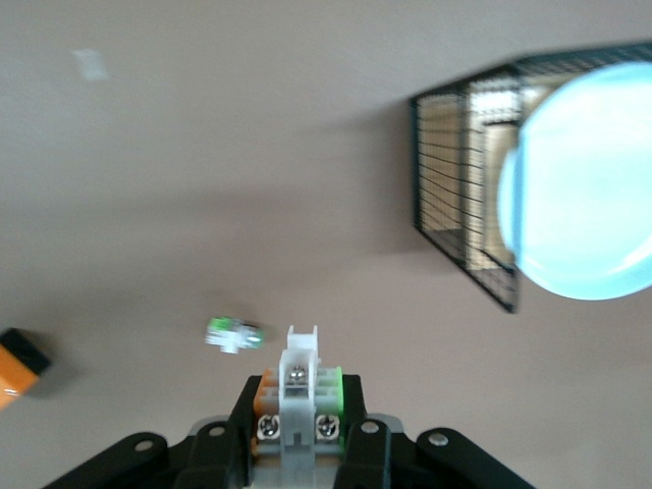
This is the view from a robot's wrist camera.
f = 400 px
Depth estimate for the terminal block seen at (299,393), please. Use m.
0.134 m

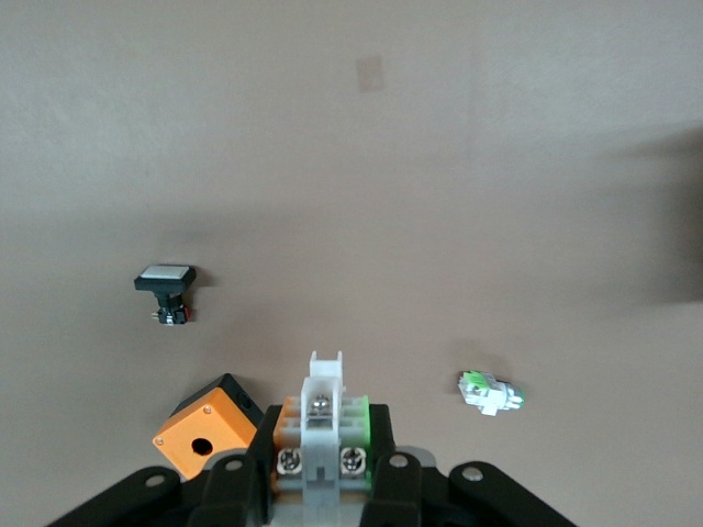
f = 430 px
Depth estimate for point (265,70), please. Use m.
0.393 m

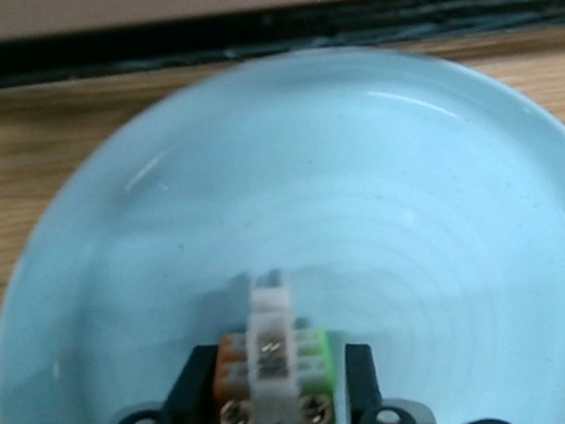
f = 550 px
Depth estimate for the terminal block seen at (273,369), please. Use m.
0.140 m

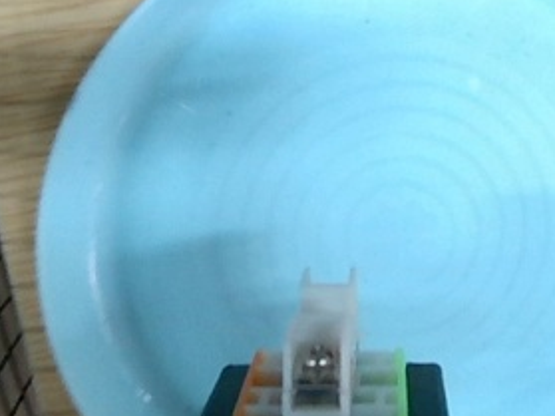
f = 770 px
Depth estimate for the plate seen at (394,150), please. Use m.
0.213 m

